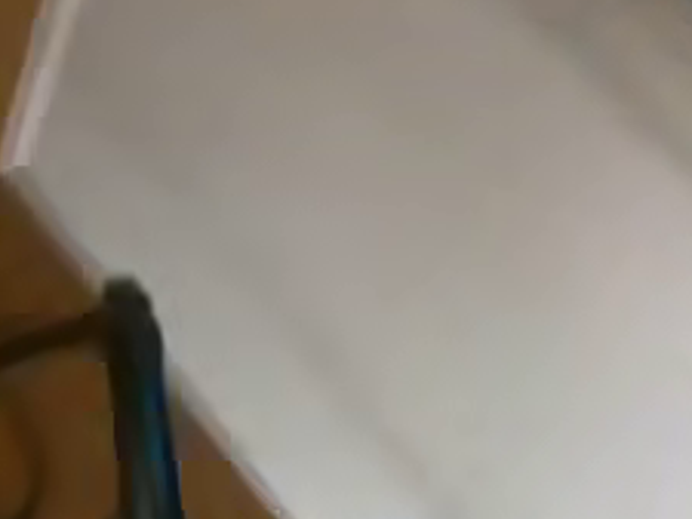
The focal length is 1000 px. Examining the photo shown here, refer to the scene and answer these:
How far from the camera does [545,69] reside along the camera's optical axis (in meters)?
0.444

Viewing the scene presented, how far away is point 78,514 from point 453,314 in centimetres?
26.9

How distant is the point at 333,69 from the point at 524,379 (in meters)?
0.176

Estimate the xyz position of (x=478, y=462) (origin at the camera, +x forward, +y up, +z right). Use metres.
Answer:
(0.530, -0.107, 0.068)

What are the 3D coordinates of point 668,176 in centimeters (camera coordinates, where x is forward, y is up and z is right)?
(42.8, 3.1, 12.6)

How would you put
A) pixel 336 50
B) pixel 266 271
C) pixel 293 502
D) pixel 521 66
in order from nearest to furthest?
pixel 521 66
pixel 336 50
pixel 266 271
pixel 293 502

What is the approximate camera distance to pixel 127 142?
61.2 cm

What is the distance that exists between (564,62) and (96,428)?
1.235 feet

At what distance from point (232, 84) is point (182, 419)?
0.248 meters

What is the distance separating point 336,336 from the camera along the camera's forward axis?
56.1 centimetres

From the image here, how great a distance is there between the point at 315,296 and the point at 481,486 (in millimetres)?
136

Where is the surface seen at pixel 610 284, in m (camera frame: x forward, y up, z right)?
(0.457, -0.012, 0.112)

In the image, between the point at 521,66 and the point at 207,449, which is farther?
the point at 207,449

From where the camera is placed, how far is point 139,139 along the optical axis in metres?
0.605

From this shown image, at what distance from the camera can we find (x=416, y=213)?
50.2 cm

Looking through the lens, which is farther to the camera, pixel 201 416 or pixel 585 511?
pixel 201 416

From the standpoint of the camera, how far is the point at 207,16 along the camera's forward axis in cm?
54.0

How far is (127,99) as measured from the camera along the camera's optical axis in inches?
23.58

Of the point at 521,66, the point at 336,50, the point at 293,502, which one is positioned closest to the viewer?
the point at 521,66

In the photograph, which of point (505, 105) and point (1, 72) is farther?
point (1, 72)

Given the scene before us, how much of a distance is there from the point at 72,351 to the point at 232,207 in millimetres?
182

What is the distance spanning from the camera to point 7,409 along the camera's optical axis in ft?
2.032

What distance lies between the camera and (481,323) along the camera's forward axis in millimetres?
502
